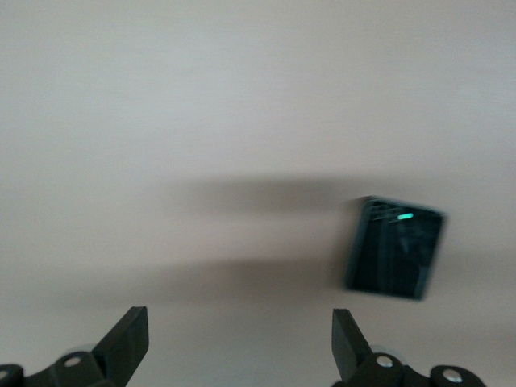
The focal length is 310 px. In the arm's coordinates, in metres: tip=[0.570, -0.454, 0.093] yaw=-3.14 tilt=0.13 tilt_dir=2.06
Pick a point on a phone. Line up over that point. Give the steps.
Phone: at (398, 234)
Going straight down, the gripper lands at: (240, 245)
Offset right in the image ~ 0.129 m
Offset up in the image ~ 0.012 m
Image right, in the arm's axes = (cos(yaw), sin(yaw)) = (cos(-3.14), sin(-3.14)) = (-1.000, -0.002)
Image up, in the arm's axes = (-sin(yaw), cos(yaw)) = (0.002, -1.000)
Move = offset right * image right + offset up * image up = 0.129 * (-1.000, -0.002) + 0.012 * (0.002, -1.000) = (-0.129, -0.012) m
Target = tip + move = (0.570, -0.454) + (-0.129, -0.012) = (0.441, -0.466) m
Distance to move = sqrt((-0.129)**2 + (-0.012)**2) = 0.130 m
Lined up already (within 0.02 m)? 0.130 >= 0.02, so no
